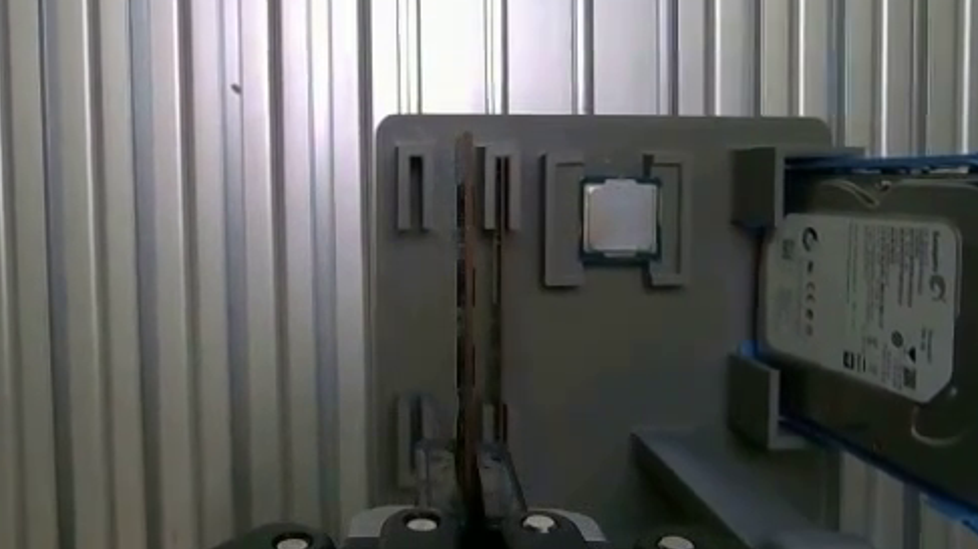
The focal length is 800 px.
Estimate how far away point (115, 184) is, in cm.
35.0
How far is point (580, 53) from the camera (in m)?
0.36
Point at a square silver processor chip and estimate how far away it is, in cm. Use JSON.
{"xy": [620, 206], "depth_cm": 34.1}
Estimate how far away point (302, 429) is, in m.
0.36
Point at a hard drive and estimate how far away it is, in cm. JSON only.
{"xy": [902, 312], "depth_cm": 26.0}
